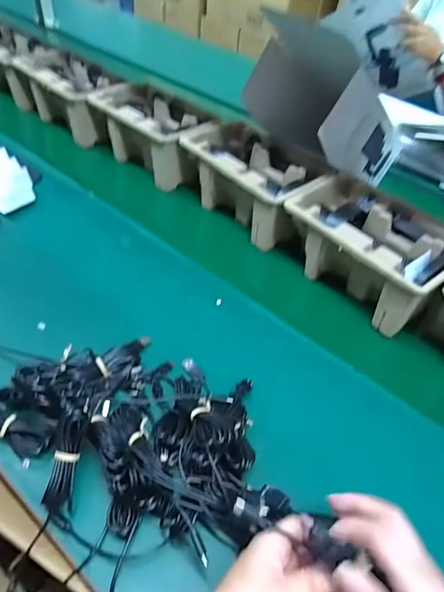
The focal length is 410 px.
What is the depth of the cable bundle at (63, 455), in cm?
37.2
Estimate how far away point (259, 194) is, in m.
0.636
